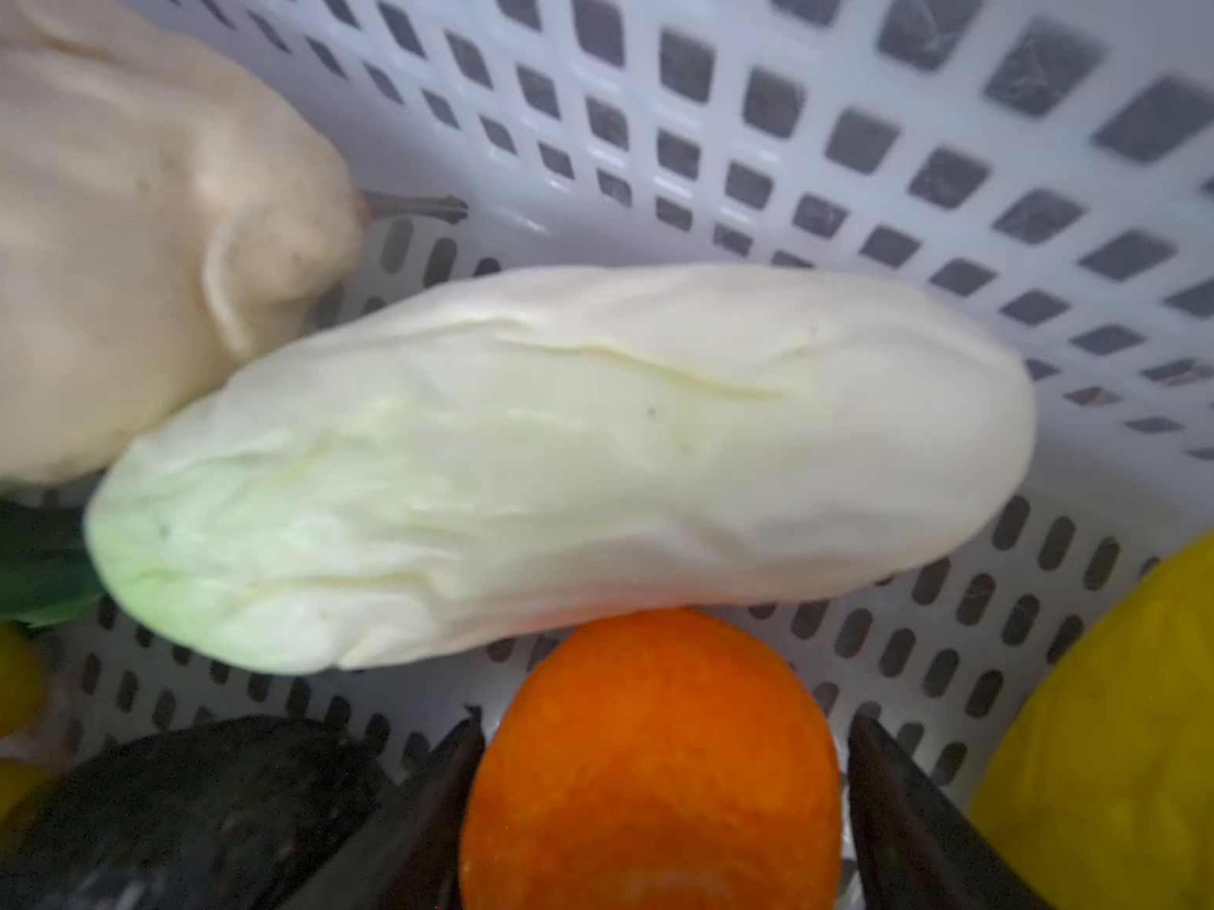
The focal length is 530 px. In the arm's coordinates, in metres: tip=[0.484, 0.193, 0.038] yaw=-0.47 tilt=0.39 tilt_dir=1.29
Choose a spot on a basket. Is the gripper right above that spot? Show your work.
Basket: at (1121, 173)
Going straight down, the gripper lands at: (659, 750)
Error right in the image ≈ 0.046 m
Error up in the image ≈ 0.077 m
Image right, in the arm's axes = (cos(yaw), sin(yaw)) = (cos(-0.47), sin(-0.47)) = (0.892, -0.453)
Image up, in the arm's axes = (-sin(yaw), cos(yaw)) = (0.453, 0.892)
Move = error right * image right + error up * image up = 0.046 * (0.892, -0.453) + 0.077 * (0.453, 0.892) = (0.076, 0.048) m
Goal = tip + move = (0.484, 0.193) + (0.076, 0.048) = (0.560, 0.241) m
Distance to move = sqrt(0.076^2 + 0.048^2) = 0.090 m
Lined up (within 0.02 m)? 0.090 >= 0.02, so no
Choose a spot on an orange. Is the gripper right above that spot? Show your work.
Orange: at (654, 813)
Going straight down, the gripper lands at: (659, 750)
Error right in the image ≈ 0.002 m
Error up in the image ≈ 0.011 m, ignoring height (the point only appears below the landing spot because of the viewpoint)
Image right, in the arm's axes = (cos(yaw), sin(yaw)) = (cos(-0.47), sin(-0.47)) = (0.892, -0.453)
Image up, in the arm's axes = (-sin(yaw), cos(yaw)) = (0.453, 0.892)
Move = error right * image right + error up * image up = 0.002 * (0.892, -0.453) + 0.011 * (0.453, 0.892) = (0.007, 0.009) m
Goal = tip + move = (0.484, 0.193) + (0.007, 0.009) = (0.491, 0.202) m
Distance to move = sqrt(0.007^2 + 0.009^2) = 0.011 m
Lined up (within 0.02 m)? 0.011 < 0.02, so yes
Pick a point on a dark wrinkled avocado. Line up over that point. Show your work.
Dark wrinkled avocado: at (181, 832)
Going straight down, the gripper lands at: (659, 750)
Error right in the image ≈ -0.064 m
Error up in the image ≈ 0.003 m
Image right, in the arm's axes = (cos(yaw), sin(yaw)) = (cos(-0.47), sin(-0.47)) = (0.892, -0.453)
Image up, in the arm's axes = (-sin(yaw), cos(yaw)) = (0.453, 0.892)
Move = error right * image right + error up * image up = -0.064 * (0.892, -0.453) + 0.003 * (0.453, 0.892) = (-0.056, 0.032) m
Goal = tip + move = (0.484, 0.193) + (-0.056, 0.032) = (0.428, 0.225) m
Distance to move = sqrt((-0.056)^2 + 0.032^2) = 0.064 m
Lined up before the move (within 0.02 m)? 0.064 >= 0.02, so no
